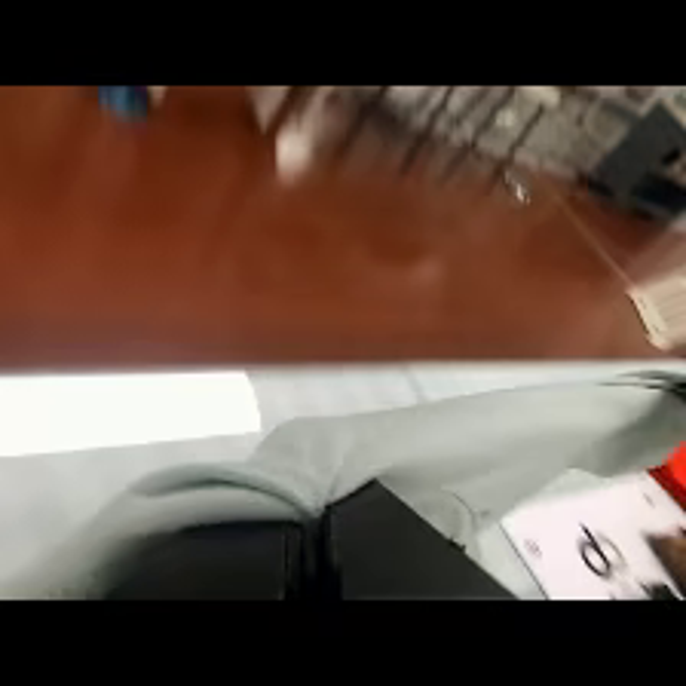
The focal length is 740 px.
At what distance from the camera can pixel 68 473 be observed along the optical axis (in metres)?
0.737

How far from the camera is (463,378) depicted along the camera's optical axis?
128.2 centimetres

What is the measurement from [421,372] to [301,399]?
28.9cm

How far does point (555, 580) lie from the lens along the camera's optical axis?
1.050 metres

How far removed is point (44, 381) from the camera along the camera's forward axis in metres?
0.783

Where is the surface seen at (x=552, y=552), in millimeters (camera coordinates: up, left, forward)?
(-294, -345, 1089)

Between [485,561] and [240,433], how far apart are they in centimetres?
38.1

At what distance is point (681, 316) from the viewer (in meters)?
4.379

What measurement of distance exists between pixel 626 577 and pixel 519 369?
16.96 inches

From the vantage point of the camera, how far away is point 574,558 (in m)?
1.111

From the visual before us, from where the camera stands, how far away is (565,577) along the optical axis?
41.97 inches

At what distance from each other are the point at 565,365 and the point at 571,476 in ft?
1.167

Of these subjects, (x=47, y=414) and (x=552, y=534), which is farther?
(x=552, y=534)

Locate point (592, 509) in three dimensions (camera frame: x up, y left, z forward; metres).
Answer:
(-0.260, -0.457, 1.232)

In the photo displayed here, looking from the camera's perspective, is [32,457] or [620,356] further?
[620,356]

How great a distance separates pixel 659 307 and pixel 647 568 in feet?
12.011

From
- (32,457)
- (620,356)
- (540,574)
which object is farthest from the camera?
(620,356)

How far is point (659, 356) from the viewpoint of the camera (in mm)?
4257

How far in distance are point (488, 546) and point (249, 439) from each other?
0.377 m

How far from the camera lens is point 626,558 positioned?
1190 millimetres

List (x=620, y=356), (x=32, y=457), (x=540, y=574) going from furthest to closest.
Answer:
(x=620, y=356), (x=540, y=574), (x=32, y=457)

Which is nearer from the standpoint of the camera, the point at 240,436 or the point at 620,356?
the point at 240,436

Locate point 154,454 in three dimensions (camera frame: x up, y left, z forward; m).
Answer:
(-0.110, 0.181, 0.808)
